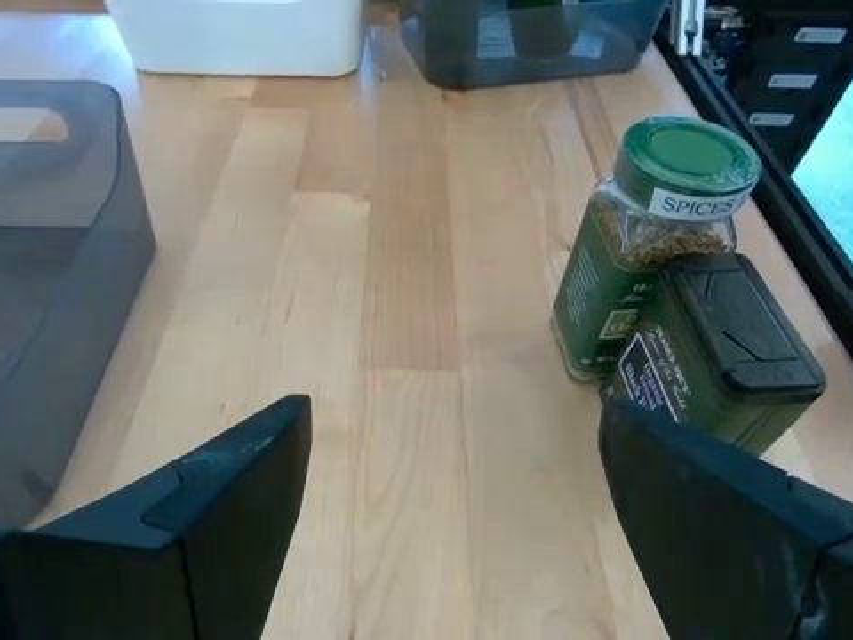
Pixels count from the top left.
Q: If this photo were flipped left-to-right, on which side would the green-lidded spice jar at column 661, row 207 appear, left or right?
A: left
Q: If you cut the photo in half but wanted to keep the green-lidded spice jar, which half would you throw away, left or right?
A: left
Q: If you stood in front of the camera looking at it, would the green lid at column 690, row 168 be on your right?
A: no
